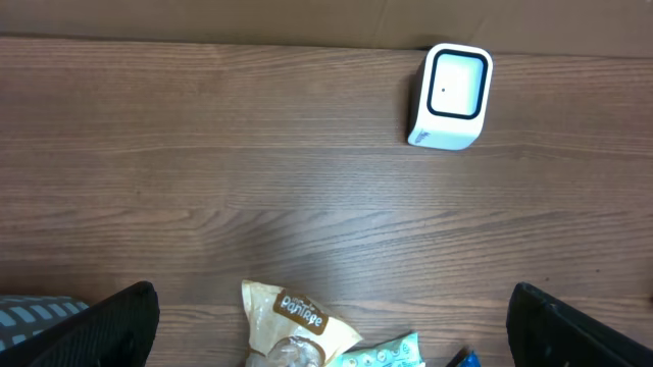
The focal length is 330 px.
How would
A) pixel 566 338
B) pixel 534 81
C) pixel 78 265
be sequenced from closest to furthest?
pixel 566 338 < pixel 78 265 < pixel 534 81

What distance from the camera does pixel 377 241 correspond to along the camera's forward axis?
0.46m

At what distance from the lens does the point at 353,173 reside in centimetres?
47.5

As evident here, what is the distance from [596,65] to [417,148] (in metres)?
0.34

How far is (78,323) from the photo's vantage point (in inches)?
2.78

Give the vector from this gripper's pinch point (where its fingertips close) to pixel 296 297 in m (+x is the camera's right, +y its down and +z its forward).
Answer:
(-0.038, 0.101, 0.301)

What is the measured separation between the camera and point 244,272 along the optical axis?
1.442 feet

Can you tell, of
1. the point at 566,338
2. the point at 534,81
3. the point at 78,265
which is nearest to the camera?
the point at 566,338

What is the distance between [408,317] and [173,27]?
0.52m

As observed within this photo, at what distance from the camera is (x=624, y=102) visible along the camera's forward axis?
0.53 meters

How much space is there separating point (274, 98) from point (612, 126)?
1.734 ft

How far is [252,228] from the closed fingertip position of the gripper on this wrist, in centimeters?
37.1

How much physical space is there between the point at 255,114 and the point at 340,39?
17.2 centimetres

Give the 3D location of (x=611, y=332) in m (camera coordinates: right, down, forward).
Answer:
(0.056, 0.029, 0.064)

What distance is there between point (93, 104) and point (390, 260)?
0.48m

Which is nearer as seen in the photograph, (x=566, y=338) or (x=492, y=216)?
(x=566, y=338)

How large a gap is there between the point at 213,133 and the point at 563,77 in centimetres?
55.5

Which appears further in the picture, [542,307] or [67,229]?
[67,229]

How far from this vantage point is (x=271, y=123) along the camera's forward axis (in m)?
0.48

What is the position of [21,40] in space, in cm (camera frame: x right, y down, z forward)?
(-45.3, -21.4, 48.6)

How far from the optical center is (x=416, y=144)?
48.2 cm

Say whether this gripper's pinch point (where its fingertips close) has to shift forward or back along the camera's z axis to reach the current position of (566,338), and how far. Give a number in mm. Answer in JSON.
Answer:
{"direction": "back", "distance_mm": 29}

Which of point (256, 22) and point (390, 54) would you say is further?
point (390, 54)

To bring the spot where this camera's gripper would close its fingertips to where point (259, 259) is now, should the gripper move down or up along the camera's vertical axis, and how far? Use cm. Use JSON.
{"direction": "down", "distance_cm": 6.6}

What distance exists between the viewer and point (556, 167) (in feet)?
1.63

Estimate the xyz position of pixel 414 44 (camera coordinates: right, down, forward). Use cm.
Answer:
(13.3, -21.8, 51.0)

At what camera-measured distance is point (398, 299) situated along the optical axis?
1.459ft
